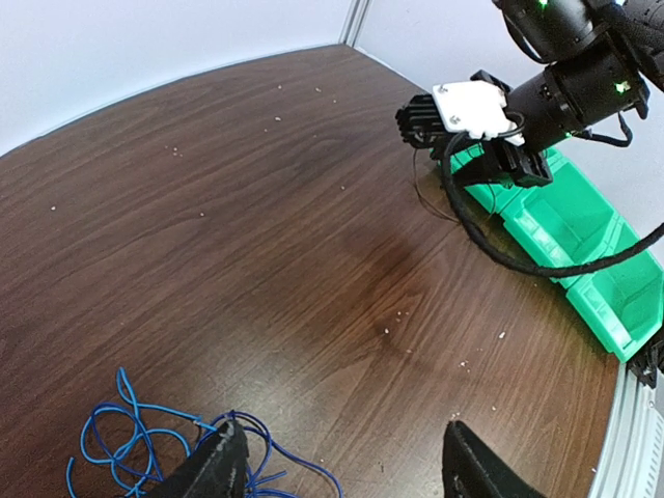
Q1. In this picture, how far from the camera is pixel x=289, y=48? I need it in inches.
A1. ~22 inches

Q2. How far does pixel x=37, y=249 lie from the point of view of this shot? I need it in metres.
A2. ~0.23 metres

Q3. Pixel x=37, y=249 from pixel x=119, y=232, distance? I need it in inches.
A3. ~3 inches

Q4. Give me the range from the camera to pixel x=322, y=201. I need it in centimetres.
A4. ~35 centimetres

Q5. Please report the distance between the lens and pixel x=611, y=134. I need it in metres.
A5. ~0.45 metres

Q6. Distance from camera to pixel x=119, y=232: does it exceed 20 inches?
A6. no

